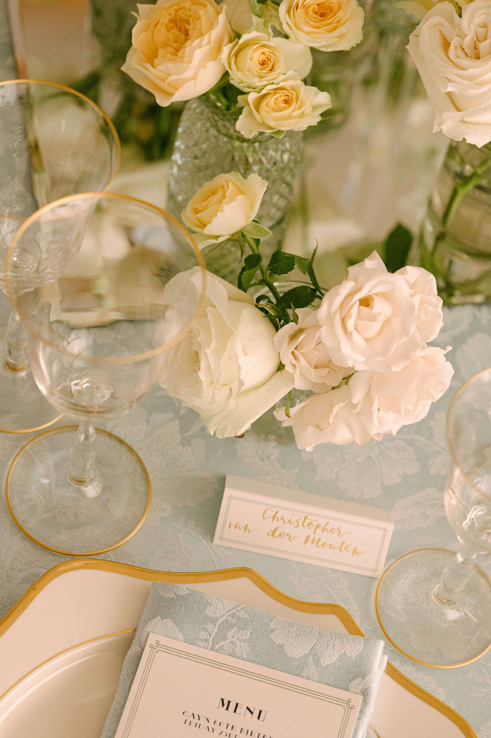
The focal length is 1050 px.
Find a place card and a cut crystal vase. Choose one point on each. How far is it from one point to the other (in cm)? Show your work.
Place card: pixel (303, 526), depth ≈ 57.7 cm
Cut crystal vase: pixel (232, 154), depth ≈ 61.7 cm
Offset across the image ≈ 21.5 cm
Depth offset = 61.7 - 57.7 = 4.0 cm
Distance = √(offset across the image² + depth offset²) = √(21.5² + 4.0²) = 21.9 cm
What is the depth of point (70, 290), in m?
0.543
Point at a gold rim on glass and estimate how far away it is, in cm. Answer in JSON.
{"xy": [118, 198], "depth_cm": 49.4}
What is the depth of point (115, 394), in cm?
51.2
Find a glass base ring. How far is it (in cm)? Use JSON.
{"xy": [73, 502], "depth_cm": 59.6}
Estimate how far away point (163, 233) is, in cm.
51.2
